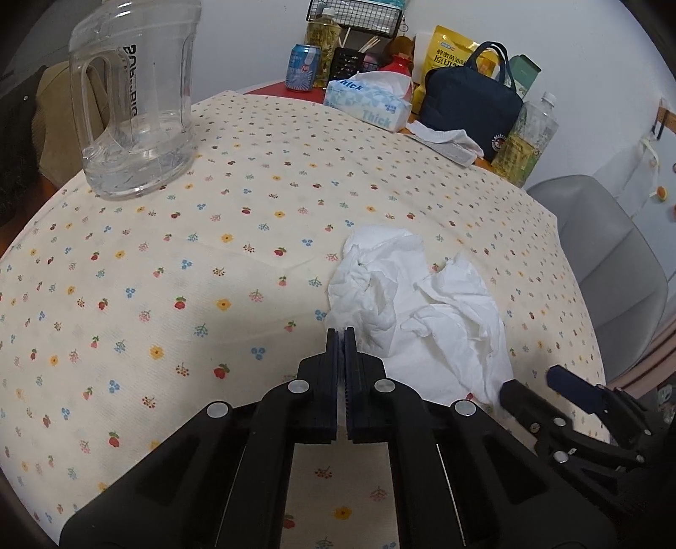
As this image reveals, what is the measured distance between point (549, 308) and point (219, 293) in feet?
1.00

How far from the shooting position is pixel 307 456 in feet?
0.31

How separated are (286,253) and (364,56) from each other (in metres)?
0.68

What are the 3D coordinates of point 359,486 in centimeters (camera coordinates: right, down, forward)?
(1.0, 10.1, 8.9)

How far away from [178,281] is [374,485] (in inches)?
6.01

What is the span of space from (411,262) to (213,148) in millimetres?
234

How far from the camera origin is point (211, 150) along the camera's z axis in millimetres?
230

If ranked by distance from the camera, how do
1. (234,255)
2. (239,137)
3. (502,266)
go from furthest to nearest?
(239,137) > (502,266) > (234,255)

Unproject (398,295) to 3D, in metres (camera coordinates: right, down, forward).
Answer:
(0.035, 0.015, 0.148)

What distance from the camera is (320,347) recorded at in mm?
133

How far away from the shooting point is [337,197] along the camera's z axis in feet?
0.73

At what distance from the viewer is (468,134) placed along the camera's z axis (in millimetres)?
456

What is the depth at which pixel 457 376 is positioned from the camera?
0.415 feet

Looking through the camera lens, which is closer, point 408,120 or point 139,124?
point 139,124

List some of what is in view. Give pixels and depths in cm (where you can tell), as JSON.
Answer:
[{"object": "tablecloth", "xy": [253, 178], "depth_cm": 21.3}, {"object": "clear jug", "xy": [135, 97]}]

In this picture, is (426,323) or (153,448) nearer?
(153,448)

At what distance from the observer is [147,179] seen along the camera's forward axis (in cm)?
16.7

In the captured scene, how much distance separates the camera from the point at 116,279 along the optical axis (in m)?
0.12
